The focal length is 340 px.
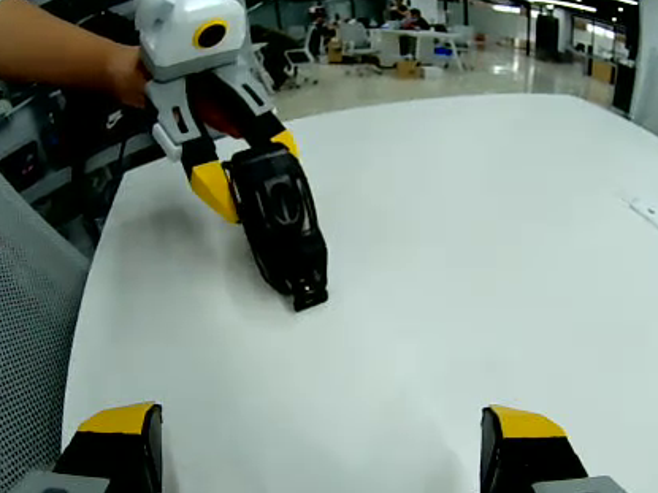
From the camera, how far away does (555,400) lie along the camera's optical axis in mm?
144

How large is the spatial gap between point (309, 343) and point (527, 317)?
5.73 inches

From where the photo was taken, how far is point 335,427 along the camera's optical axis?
15.6 centimetres

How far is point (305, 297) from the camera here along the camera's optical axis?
225 millimetres

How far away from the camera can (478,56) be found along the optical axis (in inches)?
176.09

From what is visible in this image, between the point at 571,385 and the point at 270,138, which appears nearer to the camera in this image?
the point at 571,385

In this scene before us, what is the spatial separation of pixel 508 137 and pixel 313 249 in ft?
1.336

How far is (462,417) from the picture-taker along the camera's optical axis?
15.0 centimetres

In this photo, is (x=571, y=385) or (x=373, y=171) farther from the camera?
(x=373, y=171)

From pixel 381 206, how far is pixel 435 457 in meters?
0.235

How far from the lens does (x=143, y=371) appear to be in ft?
0.622

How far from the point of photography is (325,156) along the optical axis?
43.3 centimetres

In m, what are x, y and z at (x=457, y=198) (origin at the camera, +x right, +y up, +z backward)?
(0.130, 0.048, -0.320)

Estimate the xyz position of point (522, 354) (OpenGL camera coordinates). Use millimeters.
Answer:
(118, -66, -173)

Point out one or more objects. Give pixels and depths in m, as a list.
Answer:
- tape measure (283, 222): 0.209 m

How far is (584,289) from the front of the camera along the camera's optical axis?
0.202m

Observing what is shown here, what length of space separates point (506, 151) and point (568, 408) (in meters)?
0.369

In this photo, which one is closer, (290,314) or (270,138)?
(290,314)
